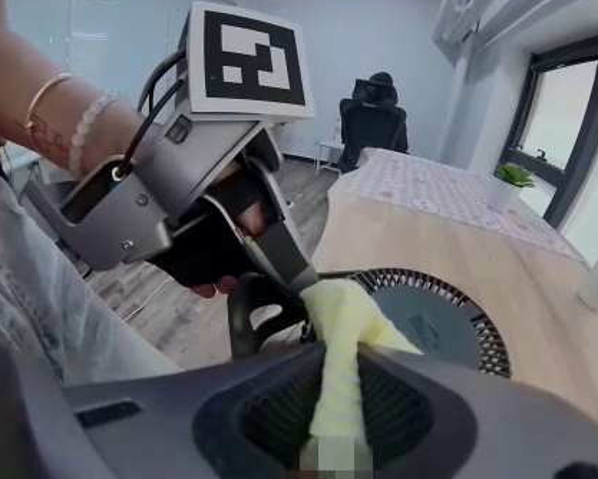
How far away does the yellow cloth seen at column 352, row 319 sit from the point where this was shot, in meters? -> Around 0.106 m.
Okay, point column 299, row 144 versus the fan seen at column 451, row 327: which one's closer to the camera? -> The fan seen at column 451, row 327.
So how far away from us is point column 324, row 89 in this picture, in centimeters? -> Around 274.5 cm.
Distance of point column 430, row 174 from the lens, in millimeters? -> Around 772 mm.
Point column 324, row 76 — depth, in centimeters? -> Around 265.1 cm.
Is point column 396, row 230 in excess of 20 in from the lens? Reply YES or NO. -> NO.
